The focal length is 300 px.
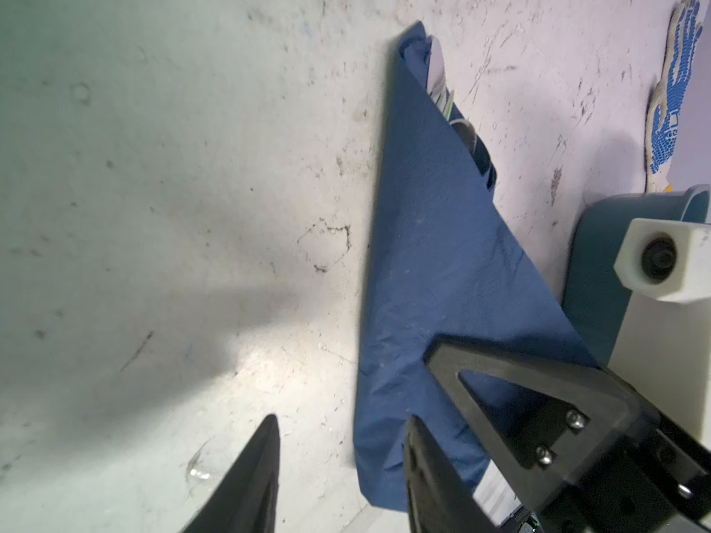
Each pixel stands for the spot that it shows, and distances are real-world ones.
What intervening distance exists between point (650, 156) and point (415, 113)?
1.375ft

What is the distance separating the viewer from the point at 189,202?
3.58 inches

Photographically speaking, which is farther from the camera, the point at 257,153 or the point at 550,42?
the point at 550,42

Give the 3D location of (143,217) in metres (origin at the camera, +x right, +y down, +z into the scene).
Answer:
(-0.062, -0.013, 0.085)

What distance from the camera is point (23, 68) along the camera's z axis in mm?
65

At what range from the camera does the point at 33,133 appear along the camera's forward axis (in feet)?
0.22

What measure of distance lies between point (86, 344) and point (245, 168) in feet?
0.22

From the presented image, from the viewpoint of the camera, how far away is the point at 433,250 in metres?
0.14

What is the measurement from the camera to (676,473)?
0.397 feet

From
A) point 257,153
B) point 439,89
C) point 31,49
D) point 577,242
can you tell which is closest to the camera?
point 31,49

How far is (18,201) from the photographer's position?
0.07 meters

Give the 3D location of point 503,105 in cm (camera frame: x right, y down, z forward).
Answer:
(8.7, -9.0, 18.0)

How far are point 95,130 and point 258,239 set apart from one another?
0.05m

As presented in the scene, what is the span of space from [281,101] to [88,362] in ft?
0.31

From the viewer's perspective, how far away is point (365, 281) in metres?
0.14

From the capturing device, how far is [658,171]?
1.319 ft

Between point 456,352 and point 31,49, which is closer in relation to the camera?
point 31,49
